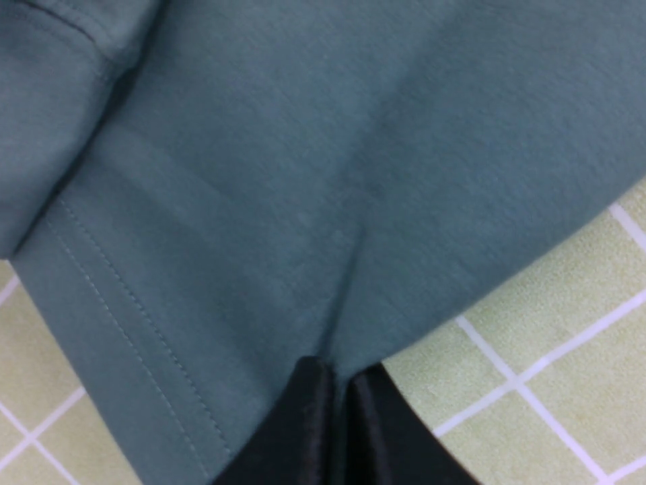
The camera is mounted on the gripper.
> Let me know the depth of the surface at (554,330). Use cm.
16.1 centimetres.
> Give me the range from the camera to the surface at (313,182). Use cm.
15.9 centimetres.
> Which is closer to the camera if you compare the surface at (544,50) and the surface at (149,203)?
The surface at (544,50).
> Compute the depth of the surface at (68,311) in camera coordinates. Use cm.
17.9 centimetres.
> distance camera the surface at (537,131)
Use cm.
13.8 centimetres.
